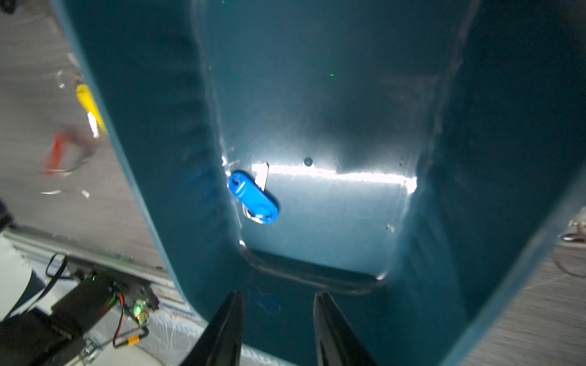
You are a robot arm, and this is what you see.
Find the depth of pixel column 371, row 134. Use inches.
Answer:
Approx. 4.7 inches
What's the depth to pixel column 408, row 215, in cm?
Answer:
Approx. 13.4 centimetres
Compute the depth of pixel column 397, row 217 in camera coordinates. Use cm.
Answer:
Approx. 13.8 centimetres
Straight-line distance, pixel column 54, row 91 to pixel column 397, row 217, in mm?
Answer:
Approx. 317 millimetres
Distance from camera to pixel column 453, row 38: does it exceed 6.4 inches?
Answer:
No
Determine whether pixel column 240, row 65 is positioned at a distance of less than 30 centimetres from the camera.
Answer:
Yes
